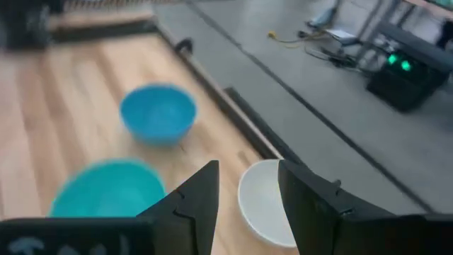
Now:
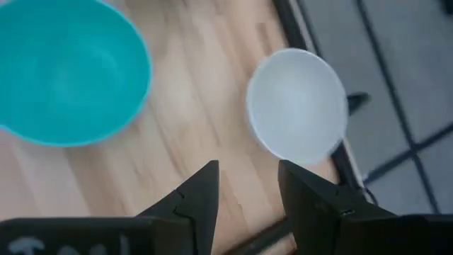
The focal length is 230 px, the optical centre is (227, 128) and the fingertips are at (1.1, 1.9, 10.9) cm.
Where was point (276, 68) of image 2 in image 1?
[255, 176]
